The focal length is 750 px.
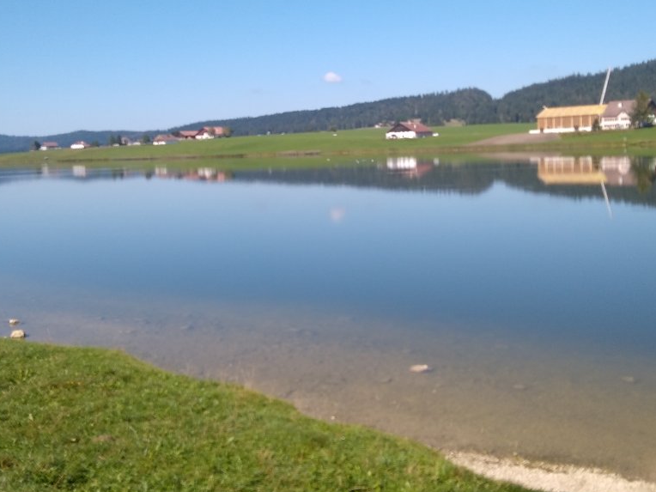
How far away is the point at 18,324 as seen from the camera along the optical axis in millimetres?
17086

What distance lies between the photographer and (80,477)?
21.2ft

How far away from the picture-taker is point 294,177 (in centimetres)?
6580

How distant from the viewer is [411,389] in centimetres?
1127

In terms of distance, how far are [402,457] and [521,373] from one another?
5.26 m

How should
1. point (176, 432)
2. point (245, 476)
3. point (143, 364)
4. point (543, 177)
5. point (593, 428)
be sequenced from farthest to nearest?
point (543, 177)
point (143, 364)
point (593, 428)
point (176, 432)
point (245, 476)

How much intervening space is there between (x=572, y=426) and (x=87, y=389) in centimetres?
608

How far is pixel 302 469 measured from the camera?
6633 mm

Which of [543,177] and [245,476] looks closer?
[245,476]

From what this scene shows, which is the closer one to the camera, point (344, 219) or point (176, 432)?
point (176, 432)

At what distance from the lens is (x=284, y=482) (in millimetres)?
6358

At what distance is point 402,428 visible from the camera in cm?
977

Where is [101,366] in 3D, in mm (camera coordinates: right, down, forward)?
(-3156, 1669, 10585)

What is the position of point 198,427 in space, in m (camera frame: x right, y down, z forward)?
(-1.33, 1.86, 7.82)

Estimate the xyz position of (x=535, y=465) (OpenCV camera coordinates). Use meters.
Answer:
(2.32, 2.45, 8.48)

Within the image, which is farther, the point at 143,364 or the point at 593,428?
the point at 143,364

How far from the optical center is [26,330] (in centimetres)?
1651

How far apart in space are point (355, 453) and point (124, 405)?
9.61ft

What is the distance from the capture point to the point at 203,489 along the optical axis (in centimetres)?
612

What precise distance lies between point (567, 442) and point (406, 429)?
1979 mm

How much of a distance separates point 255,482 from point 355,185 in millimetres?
46588

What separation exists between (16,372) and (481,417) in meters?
6.22

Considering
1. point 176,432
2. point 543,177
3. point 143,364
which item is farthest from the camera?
point 543,177
